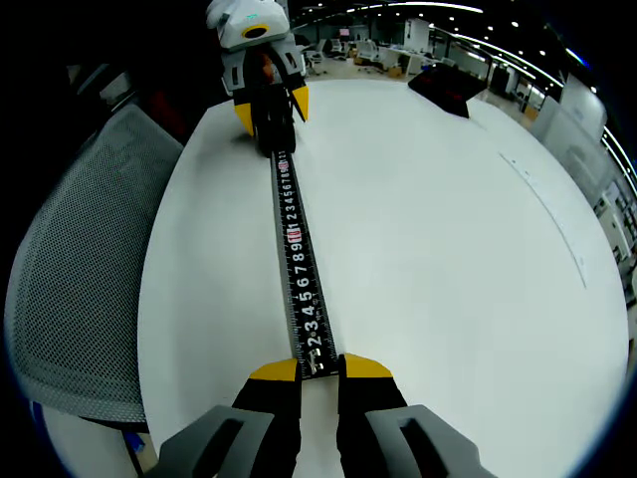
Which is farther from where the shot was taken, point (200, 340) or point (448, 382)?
point (200, 340)

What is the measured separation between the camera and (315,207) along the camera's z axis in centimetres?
18.8

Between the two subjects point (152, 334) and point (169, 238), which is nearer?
point (152, 334)

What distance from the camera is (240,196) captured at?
0.202 meters

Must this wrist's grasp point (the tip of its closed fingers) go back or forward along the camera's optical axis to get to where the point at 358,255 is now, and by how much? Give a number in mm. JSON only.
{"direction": "forward", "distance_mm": 37}

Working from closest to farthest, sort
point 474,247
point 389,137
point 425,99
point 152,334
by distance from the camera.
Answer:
point 152,334 < point 474,247 < point 389,137 < point 425,99

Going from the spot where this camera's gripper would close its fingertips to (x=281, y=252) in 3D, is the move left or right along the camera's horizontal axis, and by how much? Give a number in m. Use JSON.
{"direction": "left", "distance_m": 0.035}

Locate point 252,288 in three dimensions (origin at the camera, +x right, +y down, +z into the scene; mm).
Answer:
(-52, 27, 151)

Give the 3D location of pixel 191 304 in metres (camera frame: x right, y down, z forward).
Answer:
(-0.105, 0.042, 0.145)

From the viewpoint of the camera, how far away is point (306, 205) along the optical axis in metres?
0.190

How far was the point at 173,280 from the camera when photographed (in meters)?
0.156

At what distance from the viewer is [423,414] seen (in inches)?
1.90

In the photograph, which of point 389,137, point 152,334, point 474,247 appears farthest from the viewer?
point 389,137

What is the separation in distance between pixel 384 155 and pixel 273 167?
0.133 m

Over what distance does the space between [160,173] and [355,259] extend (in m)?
0.342

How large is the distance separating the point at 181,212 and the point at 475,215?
1.066 ft

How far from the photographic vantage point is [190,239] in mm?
178

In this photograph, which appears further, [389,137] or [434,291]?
[389,137]

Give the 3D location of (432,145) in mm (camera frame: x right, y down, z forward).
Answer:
(161, -154, 246)

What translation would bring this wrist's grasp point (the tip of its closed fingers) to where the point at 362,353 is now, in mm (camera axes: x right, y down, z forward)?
(23, 4, 0)

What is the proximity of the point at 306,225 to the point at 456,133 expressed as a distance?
0.333m

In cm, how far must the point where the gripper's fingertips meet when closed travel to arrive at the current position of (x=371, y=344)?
3.0

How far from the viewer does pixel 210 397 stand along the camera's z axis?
4.27 inches

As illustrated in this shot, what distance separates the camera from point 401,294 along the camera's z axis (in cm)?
14.5

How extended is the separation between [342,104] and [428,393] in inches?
16.87

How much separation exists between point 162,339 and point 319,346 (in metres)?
0.133

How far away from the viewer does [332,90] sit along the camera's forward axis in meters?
0.372
